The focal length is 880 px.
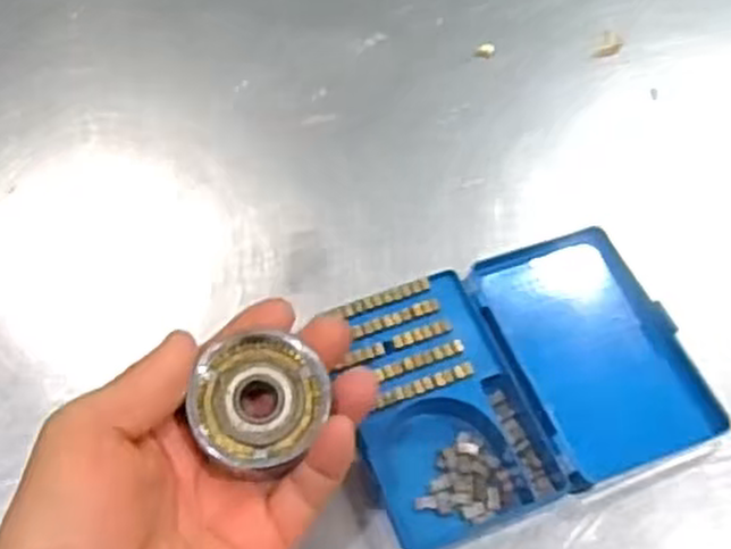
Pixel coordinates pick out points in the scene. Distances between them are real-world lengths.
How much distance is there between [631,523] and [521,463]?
0.155ft

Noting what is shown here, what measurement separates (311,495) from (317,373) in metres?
0.040

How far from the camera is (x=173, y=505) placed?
0.288 m

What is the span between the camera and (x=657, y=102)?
465mm

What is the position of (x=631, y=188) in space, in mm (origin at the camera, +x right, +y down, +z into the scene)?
(128, -42, 434)

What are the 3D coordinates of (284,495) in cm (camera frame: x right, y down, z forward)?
(-2.7, 7.2, 29.5)

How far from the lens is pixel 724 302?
15.97 inches

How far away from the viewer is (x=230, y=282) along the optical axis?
0.407 meters

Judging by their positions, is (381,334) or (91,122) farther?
(91,122)

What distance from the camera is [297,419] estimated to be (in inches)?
11.91

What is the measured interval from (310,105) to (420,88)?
0.059 meters

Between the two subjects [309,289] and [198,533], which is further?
[309,289]

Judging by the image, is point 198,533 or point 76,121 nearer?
point 198,533

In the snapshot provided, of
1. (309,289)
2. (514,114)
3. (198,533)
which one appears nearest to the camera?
(198,533)

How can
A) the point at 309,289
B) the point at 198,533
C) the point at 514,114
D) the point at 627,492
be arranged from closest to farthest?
the point at 198,533, the point at 627,492, the point at 309,289, the point at 514,114

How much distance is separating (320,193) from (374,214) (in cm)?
2.8

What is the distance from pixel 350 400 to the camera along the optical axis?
0.312 metres

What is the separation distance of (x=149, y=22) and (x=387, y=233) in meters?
0.191

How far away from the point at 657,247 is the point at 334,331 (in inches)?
6.79

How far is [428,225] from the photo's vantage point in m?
0.427

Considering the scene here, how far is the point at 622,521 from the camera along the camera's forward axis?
360mm

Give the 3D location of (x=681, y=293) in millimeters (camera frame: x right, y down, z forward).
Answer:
(140, 8, 407)

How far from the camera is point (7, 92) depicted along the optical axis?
45.1cm
